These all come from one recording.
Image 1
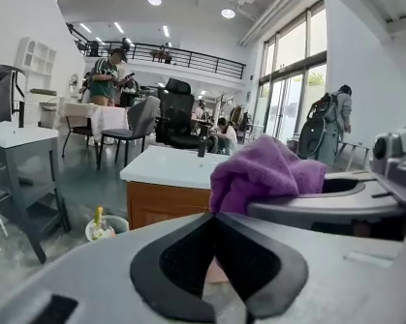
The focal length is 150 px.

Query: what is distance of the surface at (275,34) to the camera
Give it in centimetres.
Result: 370
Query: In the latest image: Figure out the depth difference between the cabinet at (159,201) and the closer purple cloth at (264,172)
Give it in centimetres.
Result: 43
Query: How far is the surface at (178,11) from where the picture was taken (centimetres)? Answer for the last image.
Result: 376
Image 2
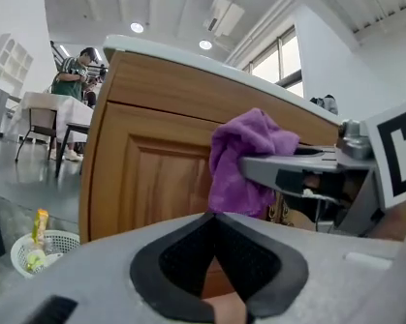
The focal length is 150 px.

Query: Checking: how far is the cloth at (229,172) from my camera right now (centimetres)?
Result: 17
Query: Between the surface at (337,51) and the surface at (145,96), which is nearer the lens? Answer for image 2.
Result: surface at (145,96)
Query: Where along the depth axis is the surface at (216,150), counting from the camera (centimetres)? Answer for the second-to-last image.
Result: 280
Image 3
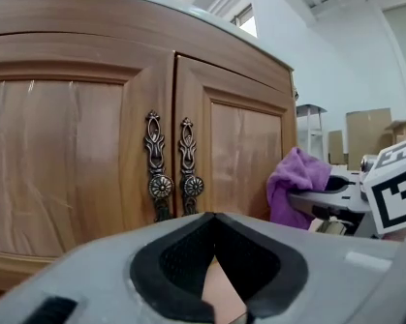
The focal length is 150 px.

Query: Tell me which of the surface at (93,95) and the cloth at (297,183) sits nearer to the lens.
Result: surface at (93,95)
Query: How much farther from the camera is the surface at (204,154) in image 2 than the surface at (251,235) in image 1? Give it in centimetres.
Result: 12
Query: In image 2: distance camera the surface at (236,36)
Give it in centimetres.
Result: 406
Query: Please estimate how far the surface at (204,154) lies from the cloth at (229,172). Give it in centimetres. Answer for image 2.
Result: 5
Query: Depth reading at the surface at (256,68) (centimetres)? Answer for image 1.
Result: 470
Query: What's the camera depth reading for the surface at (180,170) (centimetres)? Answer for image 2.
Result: 19
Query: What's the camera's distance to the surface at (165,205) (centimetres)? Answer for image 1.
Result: 53
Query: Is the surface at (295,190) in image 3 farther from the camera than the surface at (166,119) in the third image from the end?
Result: No
